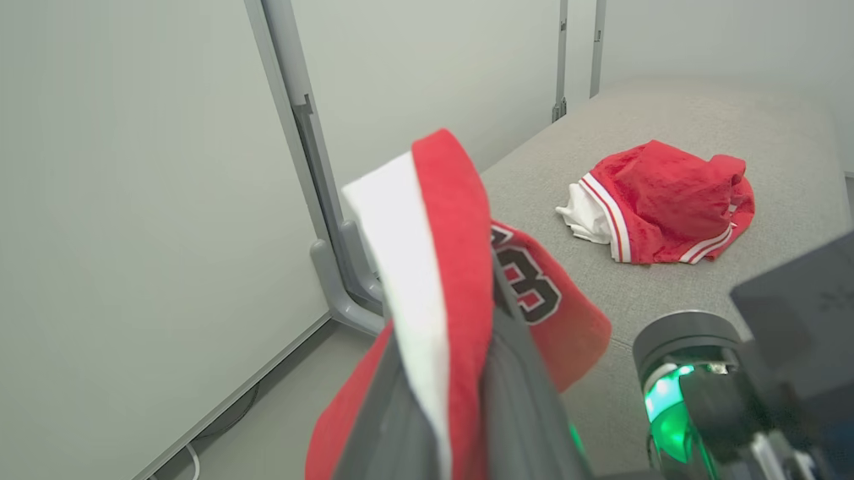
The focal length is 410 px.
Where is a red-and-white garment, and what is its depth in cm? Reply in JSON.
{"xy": [664, 204], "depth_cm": 44.9}
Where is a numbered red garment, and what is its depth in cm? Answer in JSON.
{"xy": [453, 212], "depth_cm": 8.1}
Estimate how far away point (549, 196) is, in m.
0.61
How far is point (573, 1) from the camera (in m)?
1.41
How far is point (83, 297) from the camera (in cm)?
49.2
